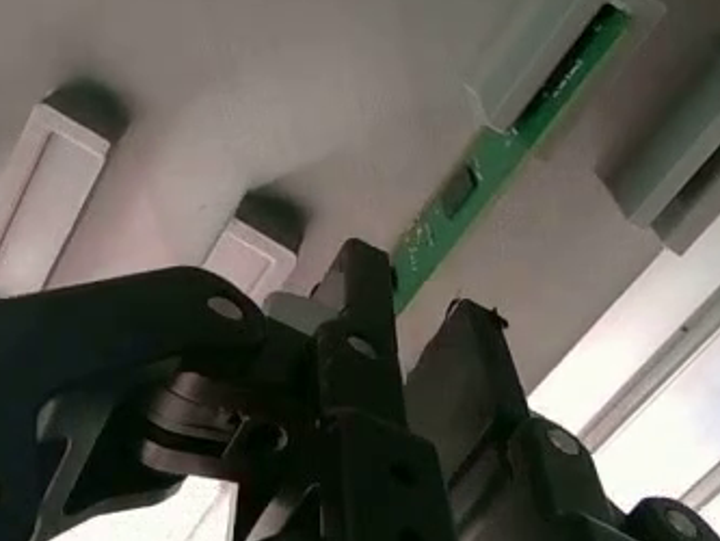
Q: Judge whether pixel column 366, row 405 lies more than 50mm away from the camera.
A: yes
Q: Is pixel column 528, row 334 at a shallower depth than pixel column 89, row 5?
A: no
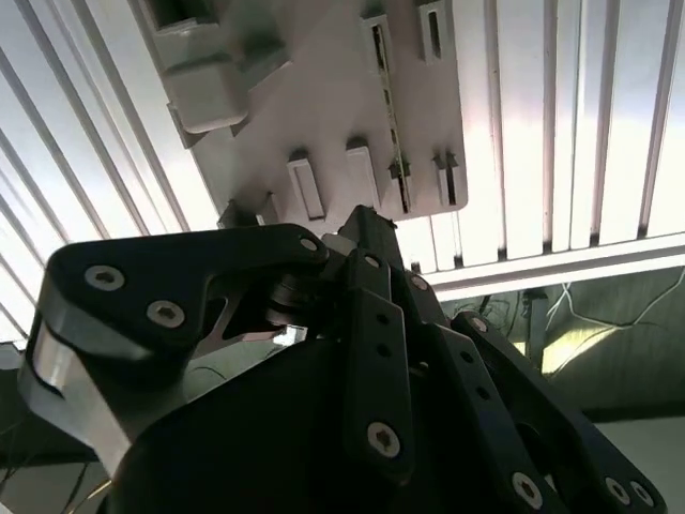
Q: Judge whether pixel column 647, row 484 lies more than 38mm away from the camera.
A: yes
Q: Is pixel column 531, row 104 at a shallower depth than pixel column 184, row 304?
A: no
